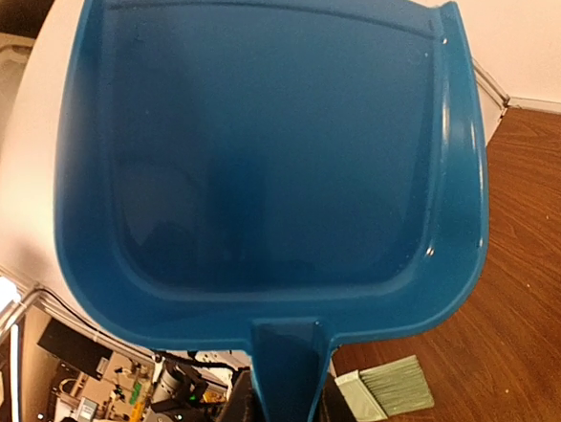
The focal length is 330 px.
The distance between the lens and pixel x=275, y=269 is 3.5 inches.
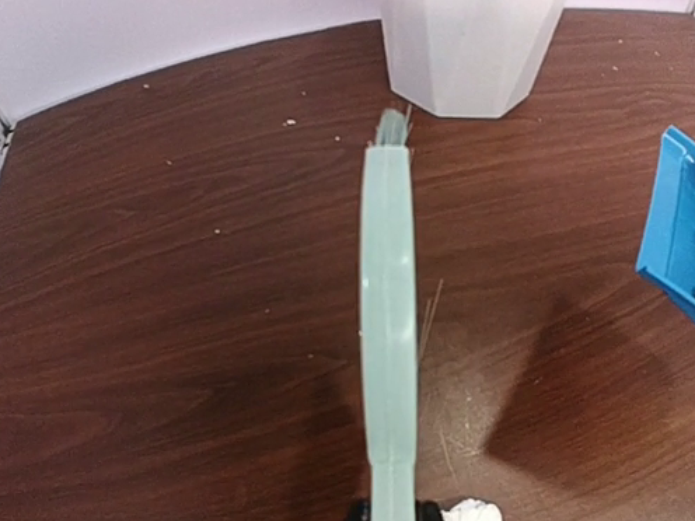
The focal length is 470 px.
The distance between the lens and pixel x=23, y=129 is 20.0 inches.
